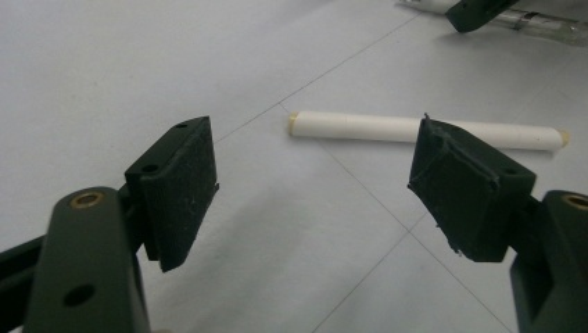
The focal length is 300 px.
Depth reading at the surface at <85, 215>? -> Around 6.7 centimeters
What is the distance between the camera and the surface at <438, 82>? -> Around 17.7 centimeters
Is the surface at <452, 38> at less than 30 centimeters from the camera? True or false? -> True
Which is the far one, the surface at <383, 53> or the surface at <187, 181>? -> The surface at <383, 53>
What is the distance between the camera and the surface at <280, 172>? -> Around 14.3 centimeters
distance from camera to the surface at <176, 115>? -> Around 15.3 centimeters
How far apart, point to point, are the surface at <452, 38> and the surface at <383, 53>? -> Around 5.3 centimeters
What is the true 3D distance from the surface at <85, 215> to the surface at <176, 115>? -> Around 9.5 centimeters
